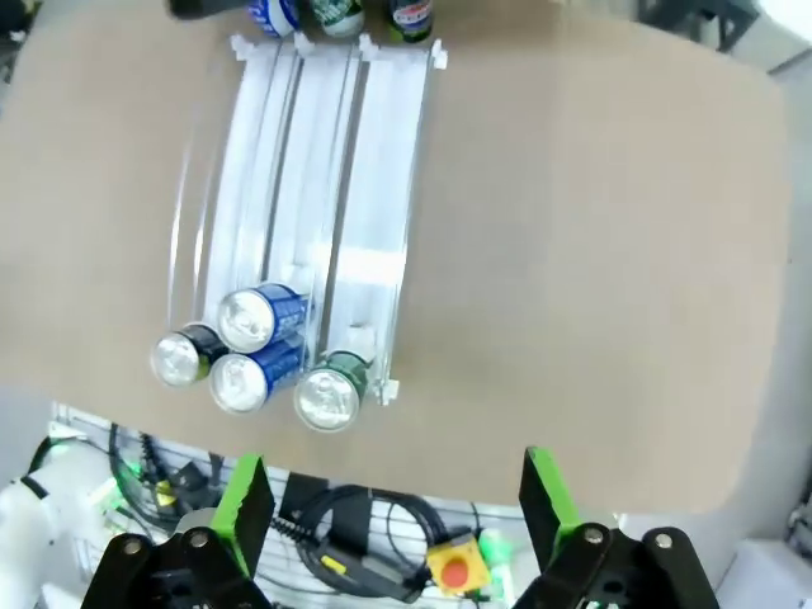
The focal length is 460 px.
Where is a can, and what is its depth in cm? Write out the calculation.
Pixel: (260, 316)
Endpoints: (254, 289), (272, 342)
Size in the image = sqrt((272 - 254)^2 + (342 - 289)^2) = 56 px
Real size ≈ 4.4 cm
Depth = focal length * real size / size in the image = 460 * 4.4 / 56 = 36.1 cm
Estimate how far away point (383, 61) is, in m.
0.449
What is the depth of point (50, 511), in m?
0.509
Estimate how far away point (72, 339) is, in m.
0.519
